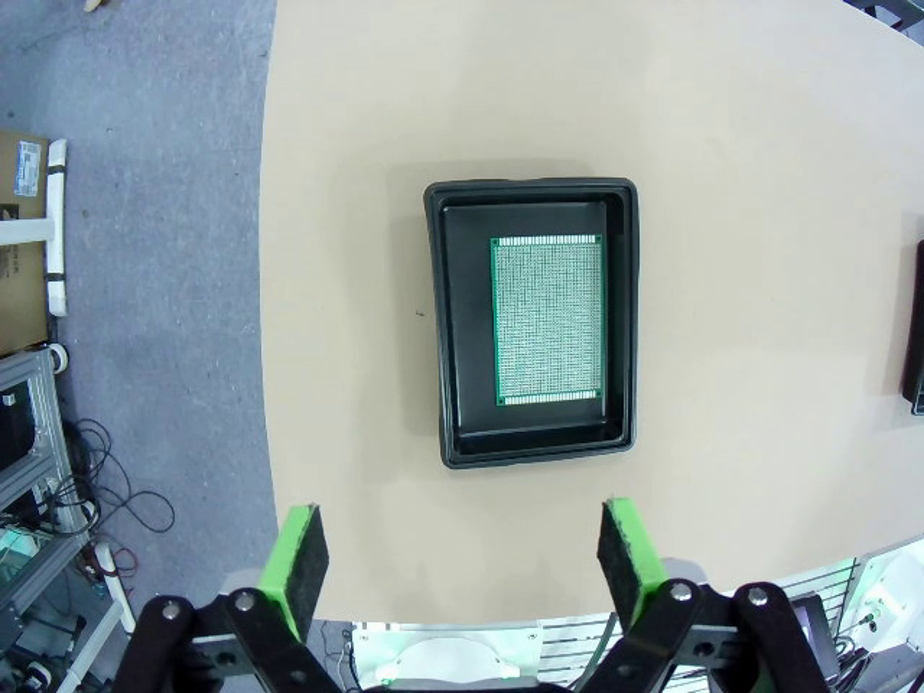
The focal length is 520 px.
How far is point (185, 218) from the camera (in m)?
1.11
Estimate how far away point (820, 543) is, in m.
0.45
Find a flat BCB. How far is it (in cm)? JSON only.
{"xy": [547, 322], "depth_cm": 36.0}
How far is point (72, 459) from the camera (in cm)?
120.8
